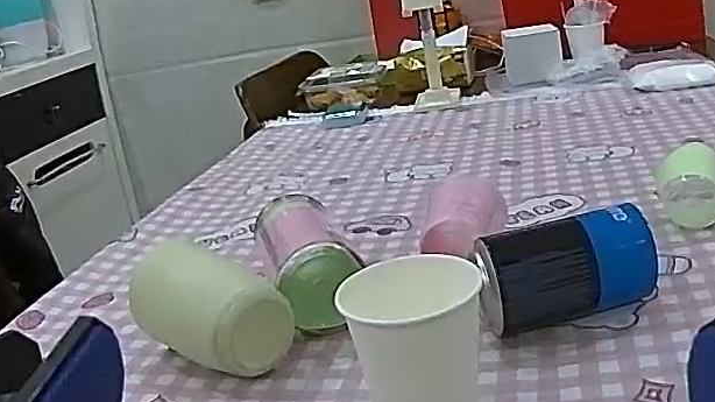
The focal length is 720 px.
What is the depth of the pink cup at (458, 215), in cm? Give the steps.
Actual size ~ 6.2 cm
Edges: (427, 212), (506, 221)
Size in the image = sqrt((506 - 427)**2 + (221 - 212)**2) = 80 px
Depth = focal length * actual size / size in the image = 720 * 6.2 / 80 = 55.8 cm
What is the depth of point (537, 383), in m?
0.392
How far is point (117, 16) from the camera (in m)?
1.801
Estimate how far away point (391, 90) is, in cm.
128.6
